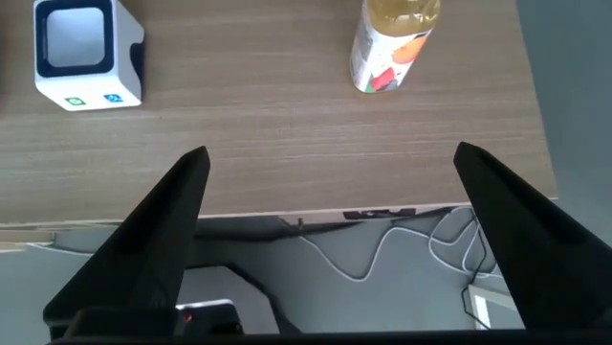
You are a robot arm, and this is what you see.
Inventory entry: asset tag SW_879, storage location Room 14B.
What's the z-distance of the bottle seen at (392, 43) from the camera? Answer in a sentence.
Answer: I'd estimate 30.5 cm.
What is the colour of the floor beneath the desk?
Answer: Grey
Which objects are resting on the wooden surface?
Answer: A bottle with a fruit-themed label and a box-shaped device are resting on the wooden surface.
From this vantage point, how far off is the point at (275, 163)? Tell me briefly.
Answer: 39.9 cm, roughly.
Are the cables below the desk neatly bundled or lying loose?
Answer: Lying loose
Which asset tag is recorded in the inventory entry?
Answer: The recorded asset tag is SW_879.
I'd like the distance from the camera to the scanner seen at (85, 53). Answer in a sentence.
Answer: The scanner seen at (85, 53) sits about 35.9 cm away.
